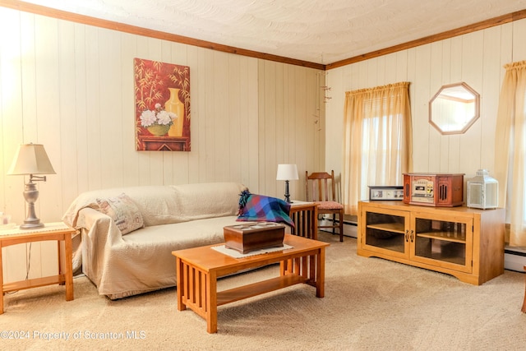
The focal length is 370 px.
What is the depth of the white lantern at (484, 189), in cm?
342.8
